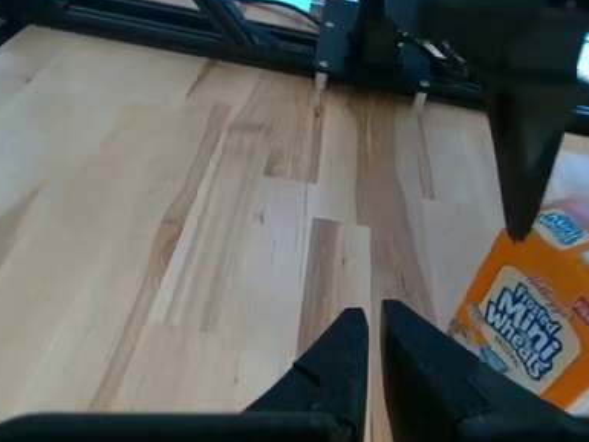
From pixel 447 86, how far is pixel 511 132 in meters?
0.394

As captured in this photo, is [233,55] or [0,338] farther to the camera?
[233,55]

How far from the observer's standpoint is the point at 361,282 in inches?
13.16

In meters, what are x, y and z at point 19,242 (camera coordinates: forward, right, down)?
(0.324, -0.173, 0.014)

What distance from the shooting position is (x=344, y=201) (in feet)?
1.295

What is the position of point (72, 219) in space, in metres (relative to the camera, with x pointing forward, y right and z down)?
(0.344, -0.149, -0.001)

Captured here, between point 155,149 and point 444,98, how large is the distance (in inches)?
12.37

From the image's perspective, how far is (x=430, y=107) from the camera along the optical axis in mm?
528

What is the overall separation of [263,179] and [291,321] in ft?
0.452

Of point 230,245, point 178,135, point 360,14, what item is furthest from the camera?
point 360,14

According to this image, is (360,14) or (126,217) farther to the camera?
(360,14)

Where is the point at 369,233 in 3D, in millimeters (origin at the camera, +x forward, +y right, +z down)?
(371, 57, 9)

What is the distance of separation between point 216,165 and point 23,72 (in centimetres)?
21.5

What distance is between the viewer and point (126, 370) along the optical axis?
10.57 inches

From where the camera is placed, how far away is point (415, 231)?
0.379 m

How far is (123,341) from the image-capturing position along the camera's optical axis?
11.04 inches

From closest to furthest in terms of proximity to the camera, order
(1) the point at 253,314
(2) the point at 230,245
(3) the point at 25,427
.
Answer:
(3) the point at 25,427 < (1) the point at 253,314 < (2) the point at 230,245

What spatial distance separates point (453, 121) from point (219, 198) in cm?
27.5

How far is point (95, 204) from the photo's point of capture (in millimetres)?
358

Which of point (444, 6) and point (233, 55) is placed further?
point (233, 55)

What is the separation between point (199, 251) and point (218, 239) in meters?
0.017

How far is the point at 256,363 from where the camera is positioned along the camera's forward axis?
0.920ft

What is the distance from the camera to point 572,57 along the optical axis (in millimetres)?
147
